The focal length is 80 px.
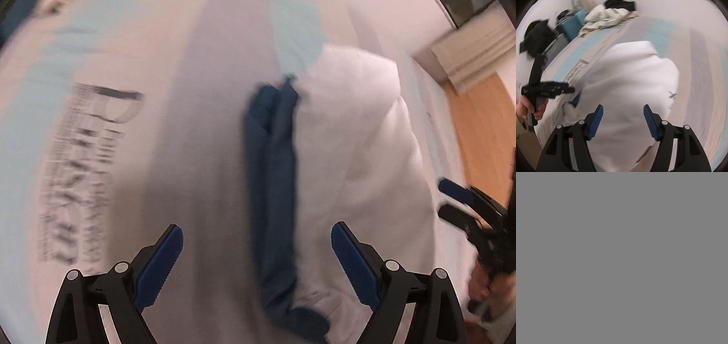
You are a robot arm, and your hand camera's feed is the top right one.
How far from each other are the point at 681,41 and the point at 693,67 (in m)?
0.201

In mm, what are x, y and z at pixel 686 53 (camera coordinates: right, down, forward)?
(316, -168, 302)

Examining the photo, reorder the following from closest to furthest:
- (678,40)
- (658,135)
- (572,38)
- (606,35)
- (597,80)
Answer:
(658,135)
(597,80)
(678,40)
(606,35)
(572,38)

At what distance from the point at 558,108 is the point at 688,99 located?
0.501 meters

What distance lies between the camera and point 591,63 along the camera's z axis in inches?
14.37

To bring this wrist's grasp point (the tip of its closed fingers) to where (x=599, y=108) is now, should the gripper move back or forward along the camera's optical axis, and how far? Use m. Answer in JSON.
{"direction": "back", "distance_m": 0.028}

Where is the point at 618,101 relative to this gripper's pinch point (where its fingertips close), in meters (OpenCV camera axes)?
(-0.015, -0.003, 0.053)

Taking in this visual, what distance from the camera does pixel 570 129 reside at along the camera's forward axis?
0.063 metres

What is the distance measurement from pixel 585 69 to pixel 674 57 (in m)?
0.411

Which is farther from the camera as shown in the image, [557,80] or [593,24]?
[593,24]

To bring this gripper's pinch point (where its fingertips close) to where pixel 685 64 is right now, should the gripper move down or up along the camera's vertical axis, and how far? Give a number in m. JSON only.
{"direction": "up", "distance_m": 0.132}

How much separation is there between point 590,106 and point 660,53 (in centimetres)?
34.5

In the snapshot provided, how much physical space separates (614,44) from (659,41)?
24.6 centimetres

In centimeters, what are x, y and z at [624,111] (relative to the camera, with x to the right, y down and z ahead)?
(0.1, 5.4, 17.6)

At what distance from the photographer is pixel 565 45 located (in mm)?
664

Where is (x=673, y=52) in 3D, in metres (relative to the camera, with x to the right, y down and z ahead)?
(0.235, -0.165, 0.319)

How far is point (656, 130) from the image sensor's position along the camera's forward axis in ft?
0.221

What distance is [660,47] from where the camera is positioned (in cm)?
34.6

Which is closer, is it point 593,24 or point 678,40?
point 678,40

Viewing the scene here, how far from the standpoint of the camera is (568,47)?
0.549 metres

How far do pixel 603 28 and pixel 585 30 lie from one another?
20.0 centimetres

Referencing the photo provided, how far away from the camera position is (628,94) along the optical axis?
17.9 cm

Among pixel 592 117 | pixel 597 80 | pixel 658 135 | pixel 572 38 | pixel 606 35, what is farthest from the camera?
pixel 572 38

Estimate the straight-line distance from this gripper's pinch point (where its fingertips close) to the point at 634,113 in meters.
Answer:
0.051

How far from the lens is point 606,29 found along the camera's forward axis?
543mm

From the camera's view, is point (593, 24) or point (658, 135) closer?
point (658, 135)

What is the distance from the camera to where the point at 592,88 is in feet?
0.649
